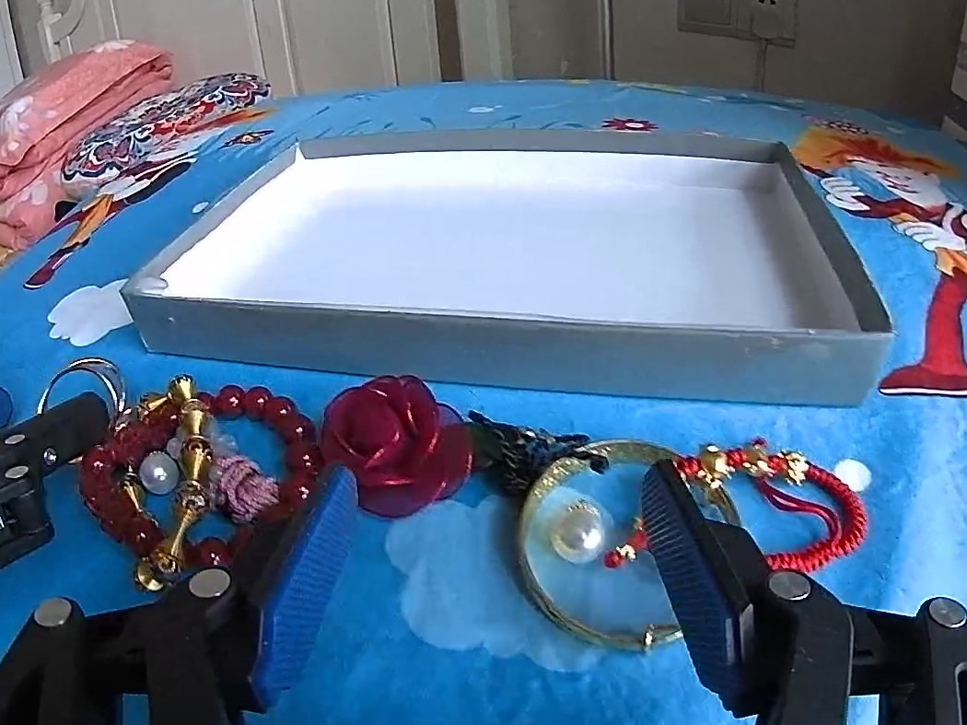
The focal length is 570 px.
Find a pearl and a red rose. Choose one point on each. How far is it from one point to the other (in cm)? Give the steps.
Pearl: pixel (578, 524), depth: about 13.7 cm
Red rose: pixel (404, 450), depth: about 15.0 cm
Offset across the image: about 4.8 cm
Depth offset = 15.0 - 13.7 = 1.3 cm
Straight-line distance = sqrt(offset across the image^2 + depth offset^2) = sqrt(4.8^2 + 1.3^2) = 5.0 cm
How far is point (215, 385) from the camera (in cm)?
20.3
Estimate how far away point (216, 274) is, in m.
0.261
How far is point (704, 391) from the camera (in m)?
0.174
